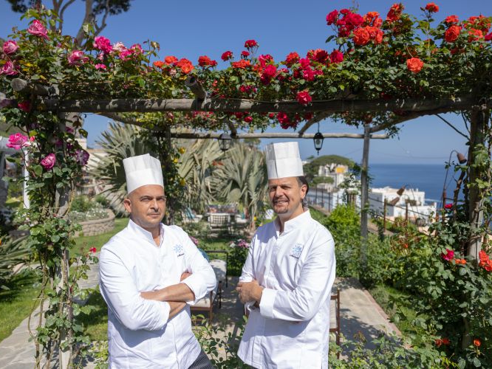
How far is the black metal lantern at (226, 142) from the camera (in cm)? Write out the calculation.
Endpoints: (224, 132), (224, 151)
Real size ≈ 29.8 cm
Size in pixels = 151 − 132 = 19 px
Focal length ≈ 340 px
Distance = focal length × real size / size in pixels = 340 × 29.8 / 19 = 533.3 cm
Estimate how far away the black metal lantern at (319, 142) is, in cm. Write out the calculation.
Endpoints: (321, 133), (317, 154)
Real size ≈ 33.1 cm
Size in pixels = √((321 − 317)² + (154 − 133)²) = 21 px
Distance = focal length × real size / size in pixels = 340 × 33.1 / 21 = 535.9 cm
